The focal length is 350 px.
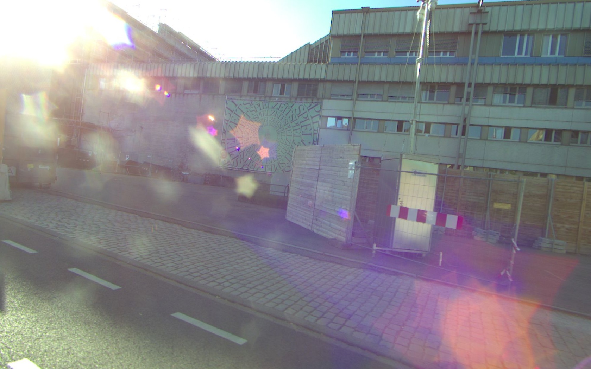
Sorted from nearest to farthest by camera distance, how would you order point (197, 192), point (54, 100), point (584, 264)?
point (584, 264) → point (197, 192) → point (54, 100)

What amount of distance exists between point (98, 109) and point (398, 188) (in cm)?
3970

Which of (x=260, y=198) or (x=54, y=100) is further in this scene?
(x=54, y=100)

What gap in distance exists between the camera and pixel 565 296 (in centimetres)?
643

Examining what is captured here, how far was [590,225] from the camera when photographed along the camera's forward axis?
1261 centimetres

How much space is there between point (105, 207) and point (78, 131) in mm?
34373

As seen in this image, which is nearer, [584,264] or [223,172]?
[584,264]

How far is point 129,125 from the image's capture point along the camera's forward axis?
36.8 meters

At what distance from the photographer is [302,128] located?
3035 cm

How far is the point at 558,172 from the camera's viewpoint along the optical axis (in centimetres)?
2437

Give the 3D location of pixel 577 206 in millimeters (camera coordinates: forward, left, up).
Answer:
(12731, -10132, -756)

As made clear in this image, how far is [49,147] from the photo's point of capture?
524 inches

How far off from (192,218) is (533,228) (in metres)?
12.2

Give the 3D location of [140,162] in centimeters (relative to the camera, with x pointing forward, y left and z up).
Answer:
(3256, 1471, 197)

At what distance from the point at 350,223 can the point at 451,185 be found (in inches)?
288

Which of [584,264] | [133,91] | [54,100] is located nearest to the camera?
[584,264]

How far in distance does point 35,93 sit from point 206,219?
143ft

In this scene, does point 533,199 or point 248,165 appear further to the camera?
point 248,165

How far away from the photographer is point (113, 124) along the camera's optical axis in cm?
3748

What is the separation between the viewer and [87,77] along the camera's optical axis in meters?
38.9

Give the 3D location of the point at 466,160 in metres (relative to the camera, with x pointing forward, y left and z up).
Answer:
(26.23, -12.72, 1.72)

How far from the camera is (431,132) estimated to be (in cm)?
2734

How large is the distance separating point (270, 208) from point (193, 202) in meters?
3.28
